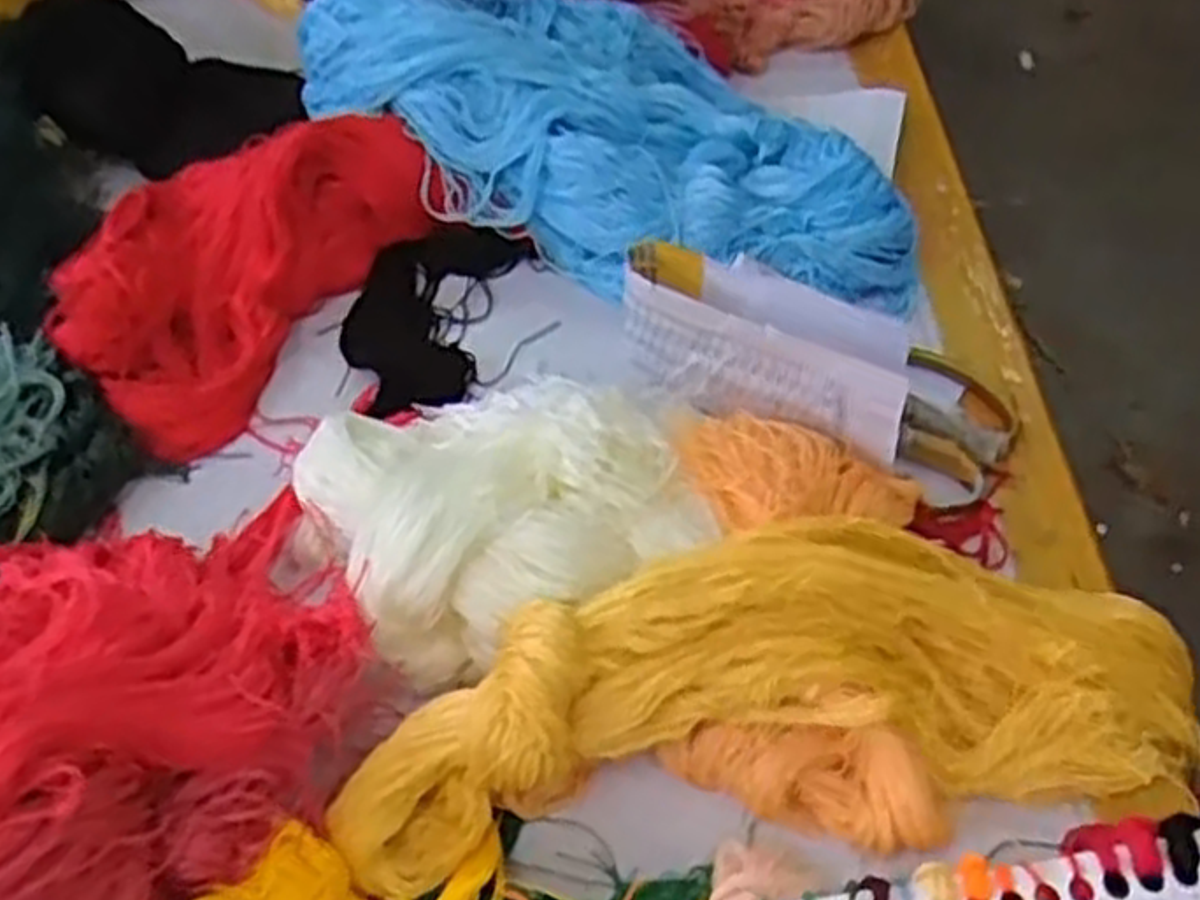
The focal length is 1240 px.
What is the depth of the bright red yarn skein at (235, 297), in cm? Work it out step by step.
Endpoints: (394, 117), (111, 408)
True span ≈ 22.7 cm
Span in the image = √((394 − 111)² + (408 − 117)²) = 406 px
Distance = focal length × true span / span in the image = 1240 × 22.7 / 406 = 69.3 cm
